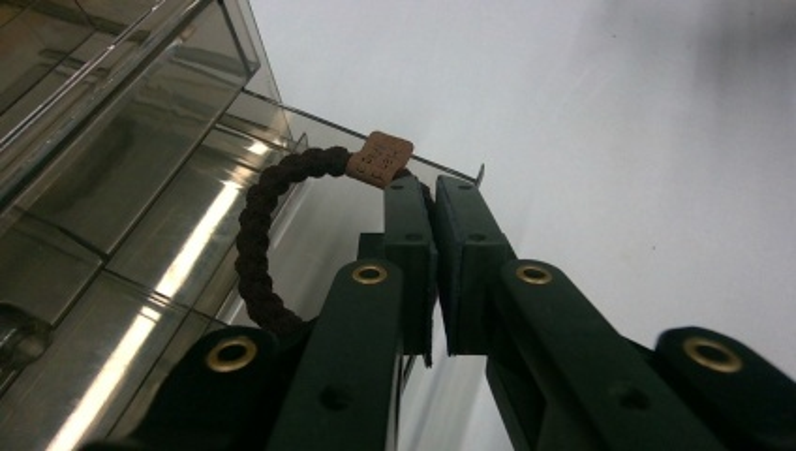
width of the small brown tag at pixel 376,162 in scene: 0.5 inches
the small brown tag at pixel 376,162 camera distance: 4.1 inches
